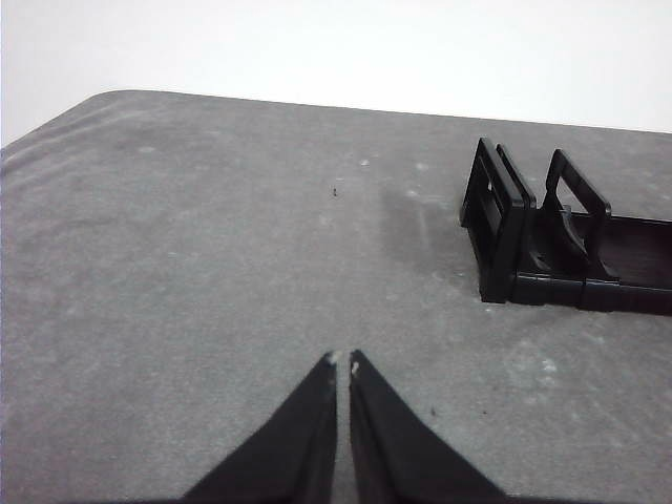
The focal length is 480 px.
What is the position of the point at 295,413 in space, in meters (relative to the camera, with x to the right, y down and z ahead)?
(-0.009, 0.030, 0.090)

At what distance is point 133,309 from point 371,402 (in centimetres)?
25.2

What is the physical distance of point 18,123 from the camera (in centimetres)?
72.2

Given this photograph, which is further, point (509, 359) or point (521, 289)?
point (521, 289)

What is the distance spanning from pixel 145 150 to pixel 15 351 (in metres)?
0.300

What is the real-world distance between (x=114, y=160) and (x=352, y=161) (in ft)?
0.814

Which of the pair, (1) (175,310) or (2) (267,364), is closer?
(2) (267,364)

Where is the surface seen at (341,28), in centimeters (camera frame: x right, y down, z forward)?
(-0.3, -30.1, 64.4)

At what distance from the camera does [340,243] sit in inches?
15.27

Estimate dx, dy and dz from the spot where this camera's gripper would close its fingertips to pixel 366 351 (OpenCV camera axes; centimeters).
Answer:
(1.3, 3.0, 16.3)

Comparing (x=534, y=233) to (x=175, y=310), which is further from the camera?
(x=534, y=233)

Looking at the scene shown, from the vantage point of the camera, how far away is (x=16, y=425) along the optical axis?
0.749 feet

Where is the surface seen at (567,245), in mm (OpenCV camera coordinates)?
(174, -6, 373)

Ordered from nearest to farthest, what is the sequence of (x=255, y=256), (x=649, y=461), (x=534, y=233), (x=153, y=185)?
(x=649, y=461) < (x=255, y=256) < (x=534, y=233) < (x=153, y=185)

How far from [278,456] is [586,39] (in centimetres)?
72.9

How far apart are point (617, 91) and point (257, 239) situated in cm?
58.3

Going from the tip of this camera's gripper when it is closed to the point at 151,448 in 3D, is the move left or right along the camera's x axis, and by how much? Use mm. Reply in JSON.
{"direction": "left", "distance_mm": 91}

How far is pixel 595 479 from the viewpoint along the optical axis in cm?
22.7

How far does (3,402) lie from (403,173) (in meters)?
0.397

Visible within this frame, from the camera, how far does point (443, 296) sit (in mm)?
337

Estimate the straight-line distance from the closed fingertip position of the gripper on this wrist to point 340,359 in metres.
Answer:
0.160

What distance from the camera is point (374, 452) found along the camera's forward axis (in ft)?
0.270

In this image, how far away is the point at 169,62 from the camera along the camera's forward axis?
2.217 feet

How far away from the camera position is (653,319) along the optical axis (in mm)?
333

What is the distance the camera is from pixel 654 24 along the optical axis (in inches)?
24.65

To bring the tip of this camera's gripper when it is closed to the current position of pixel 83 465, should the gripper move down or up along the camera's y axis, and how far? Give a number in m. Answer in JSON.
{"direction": "down", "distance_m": 0.066}

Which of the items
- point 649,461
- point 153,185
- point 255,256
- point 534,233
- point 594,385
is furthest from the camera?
point 153,185
